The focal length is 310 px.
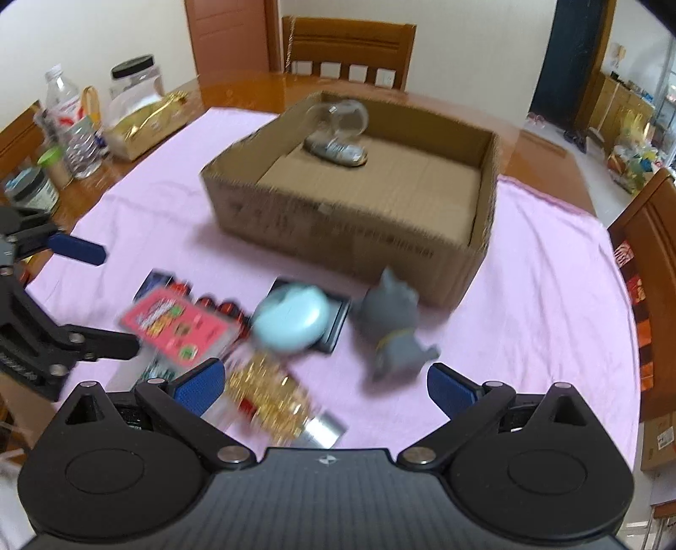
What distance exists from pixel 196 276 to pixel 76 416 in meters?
0.238

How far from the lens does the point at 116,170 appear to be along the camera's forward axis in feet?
1.357

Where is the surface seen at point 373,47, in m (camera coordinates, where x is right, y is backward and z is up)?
(0.127, -0.679, 0.675)

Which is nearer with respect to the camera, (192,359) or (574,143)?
(192,359)

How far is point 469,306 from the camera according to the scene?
268 millimetres

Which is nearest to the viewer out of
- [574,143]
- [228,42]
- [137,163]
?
[137,163]

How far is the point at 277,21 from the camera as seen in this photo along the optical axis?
5.244 ft

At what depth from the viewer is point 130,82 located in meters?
0.409

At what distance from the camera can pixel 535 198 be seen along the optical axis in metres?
0.361

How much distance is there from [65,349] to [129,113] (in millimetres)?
488

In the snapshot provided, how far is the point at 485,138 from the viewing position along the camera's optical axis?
33.7 centimetres

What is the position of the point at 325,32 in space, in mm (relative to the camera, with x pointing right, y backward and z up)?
(-7, -686, 745)

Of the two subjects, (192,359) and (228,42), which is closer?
(192,359)

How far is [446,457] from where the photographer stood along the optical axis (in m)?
0.055

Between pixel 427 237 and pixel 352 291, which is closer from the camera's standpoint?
pixel 427 237

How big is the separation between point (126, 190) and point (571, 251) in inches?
24.04

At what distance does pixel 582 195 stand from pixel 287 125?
0.487 m

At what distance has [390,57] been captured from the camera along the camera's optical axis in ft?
2.245

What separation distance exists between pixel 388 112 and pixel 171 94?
536 mm

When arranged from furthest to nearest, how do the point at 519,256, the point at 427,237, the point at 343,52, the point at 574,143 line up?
the point at 574,143 → the point at 343,52 → the point at 519,256 → the point at 427,237

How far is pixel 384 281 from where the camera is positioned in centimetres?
22.2

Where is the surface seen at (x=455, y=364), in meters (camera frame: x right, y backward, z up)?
(0.104, -0.237, -0.061)

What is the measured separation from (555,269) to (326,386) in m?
0.281
